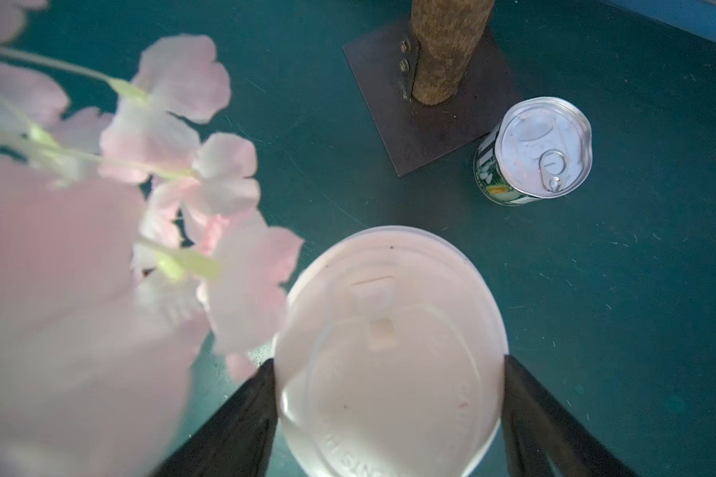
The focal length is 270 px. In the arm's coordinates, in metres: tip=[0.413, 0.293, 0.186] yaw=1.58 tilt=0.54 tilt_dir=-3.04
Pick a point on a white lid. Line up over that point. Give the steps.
White lid: at (389, 352)
Going straight down, the gripper lands at: (382, 383)
Error right in the image ≈ 0.003 m
Error up in the image ≈ 0.013 m
Image right, in the arm's axes = (cos(yaw), sin(yaw)) = (cos(1.58), sin(1.58)) = (-0.009, 1.000)
Image up, in the arm's axes = (-sin(yaw), cos(yaw)) = (-1.000, -0.009)
Move = error right × image right + error up × image up = 0.003 × (-0.009, 1.000) + 0.013 × (-1.000, -0.009) = (-0.013, 0.003) m
Goal = tip + move = (0.413, 0.293) + (-0.013, 0.003) = (0.400, 0.296) m
Distance to move = √((-0.013)² + 0.003²) = 0.013 m
Lined up before moving (within 0.02 m)? 0.013 < 0.02, so yes
